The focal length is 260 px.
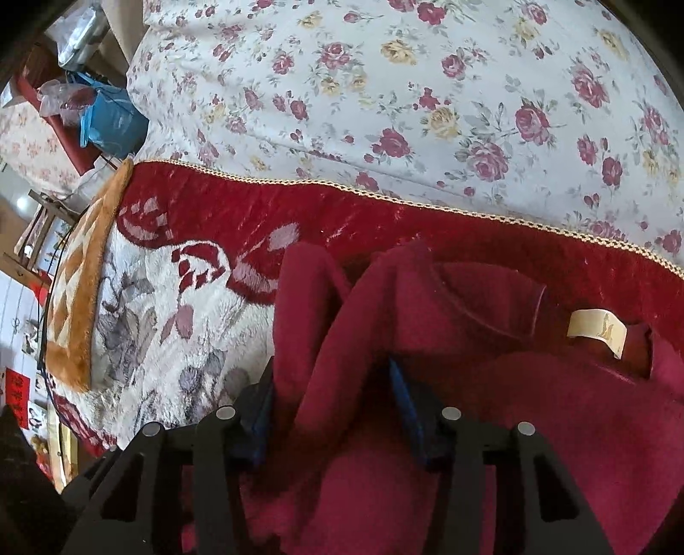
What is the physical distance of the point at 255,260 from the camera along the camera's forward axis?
0.218 meters

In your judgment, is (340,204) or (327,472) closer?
(327,472)

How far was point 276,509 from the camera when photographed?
0.082 m

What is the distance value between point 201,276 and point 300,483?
0.831ft

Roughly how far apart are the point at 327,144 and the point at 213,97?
190 mm

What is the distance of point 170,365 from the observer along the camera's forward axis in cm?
21.7

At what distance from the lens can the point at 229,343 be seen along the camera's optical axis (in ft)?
0.622

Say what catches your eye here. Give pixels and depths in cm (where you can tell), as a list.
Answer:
- rose-print sheet (385, 85): 15.0 cm
- blue bag (111, 119)
- dark red fleece garment (492, 405): 9.2 cm
- plush blanket (171, 320): 26.2 cm
- cream neck label (596, 330)
- orange-brown mat (81, 299)

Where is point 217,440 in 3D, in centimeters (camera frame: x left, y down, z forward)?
(3.4, 4.2, 6.1)

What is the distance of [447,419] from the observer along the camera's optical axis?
7.0 cm

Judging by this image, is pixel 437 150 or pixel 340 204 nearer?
pixel 437 150

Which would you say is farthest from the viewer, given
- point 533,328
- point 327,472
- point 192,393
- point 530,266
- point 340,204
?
point 340,204

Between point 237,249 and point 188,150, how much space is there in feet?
0.782

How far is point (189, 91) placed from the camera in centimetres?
25.2

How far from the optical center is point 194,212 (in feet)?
0.998

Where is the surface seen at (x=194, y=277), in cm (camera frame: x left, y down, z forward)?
(17.0, -1.9, 27.8)

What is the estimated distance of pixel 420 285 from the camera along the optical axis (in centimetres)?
11.7

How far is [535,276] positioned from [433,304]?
0.097 m
